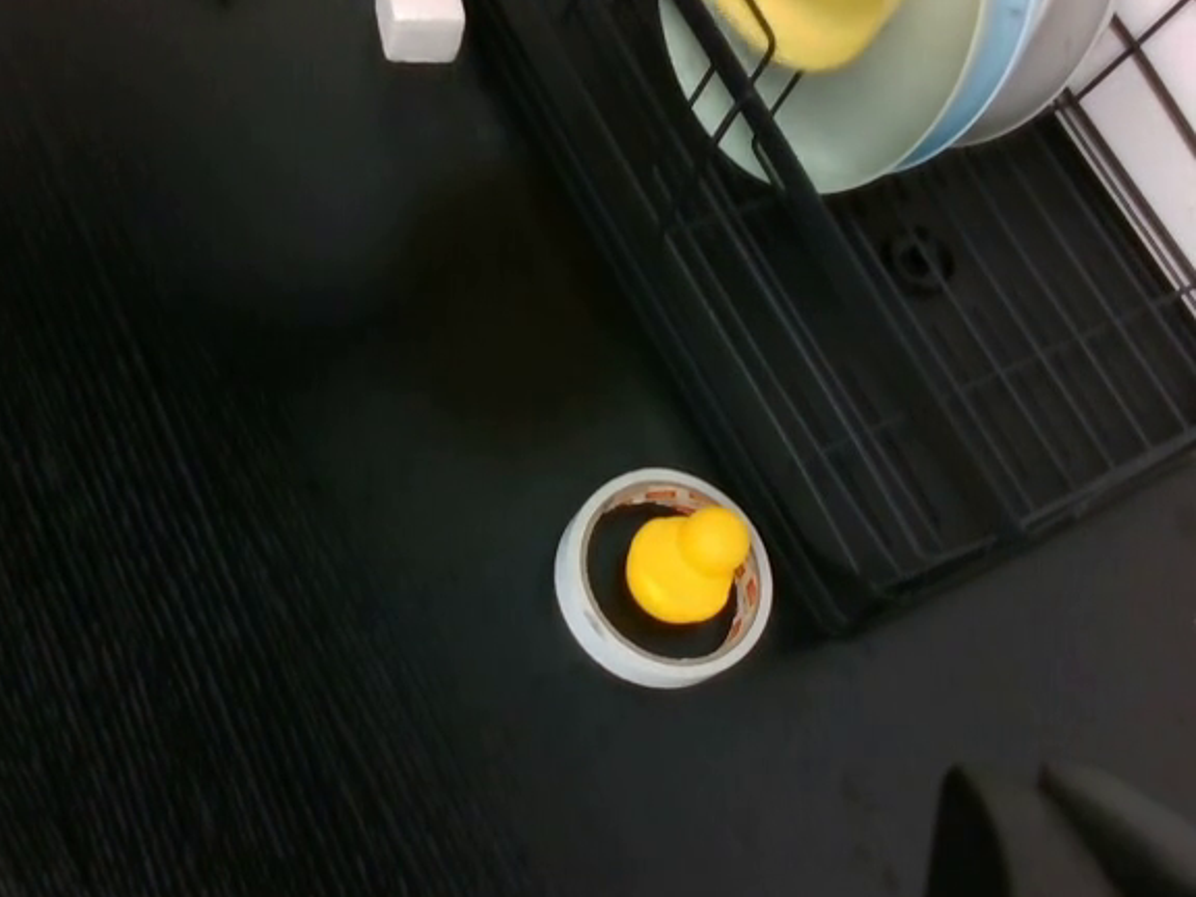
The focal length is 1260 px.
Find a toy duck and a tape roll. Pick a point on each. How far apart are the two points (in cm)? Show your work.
Toy duck: at (682, 565), depth ~ 51.8 cm
Tape roll: at (653, 486), depth ~ 54.1 cm
Gap in the image plane ~ 3.4 cm
Depth gap = 54.1 - 51.8 = 2.3 cm
Distance = sqrt(gap in the image plane**2 + depth gap**2) = sqrt(3.4**2 + 2.3**2) = 4.1 cm
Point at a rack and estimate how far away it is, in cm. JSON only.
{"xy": [893, 327], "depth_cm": 47.1}
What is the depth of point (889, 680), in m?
0.559
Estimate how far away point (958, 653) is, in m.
0.575
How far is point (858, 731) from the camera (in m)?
0.544
